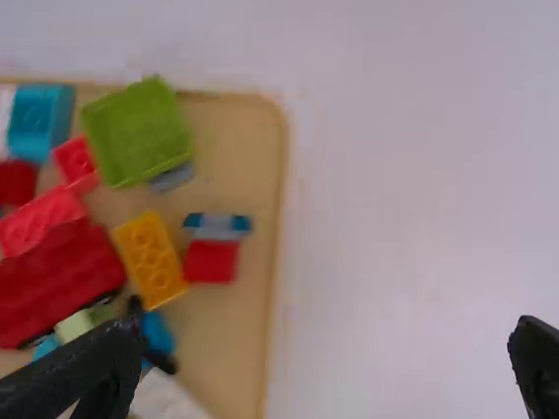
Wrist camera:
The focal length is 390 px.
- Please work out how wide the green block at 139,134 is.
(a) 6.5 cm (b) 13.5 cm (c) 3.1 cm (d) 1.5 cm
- a
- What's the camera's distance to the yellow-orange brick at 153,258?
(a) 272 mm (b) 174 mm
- a
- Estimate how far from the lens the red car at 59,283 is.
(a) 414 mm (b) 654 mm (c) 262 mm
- c
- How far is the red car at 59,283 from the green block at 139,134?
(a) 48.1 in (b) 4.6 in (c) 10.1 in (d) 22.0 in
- b
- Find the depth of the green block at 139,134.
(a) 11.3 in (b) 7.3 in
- a
